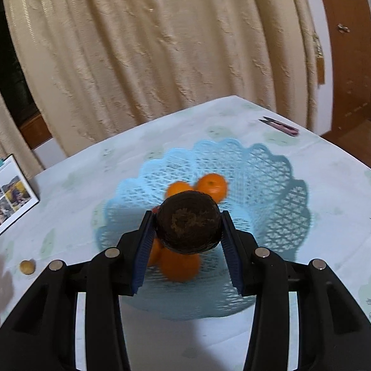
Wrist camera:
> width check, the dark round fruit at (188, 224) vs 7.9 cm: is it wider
No
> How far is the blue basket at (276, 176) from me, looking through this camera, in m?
It's 0.194 m away.
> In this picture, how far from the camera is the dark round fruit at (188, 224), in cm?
About 10.5 cm.
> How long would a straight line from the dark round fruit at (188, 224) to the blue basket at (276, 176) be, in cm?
Looks like 13.4 cm.
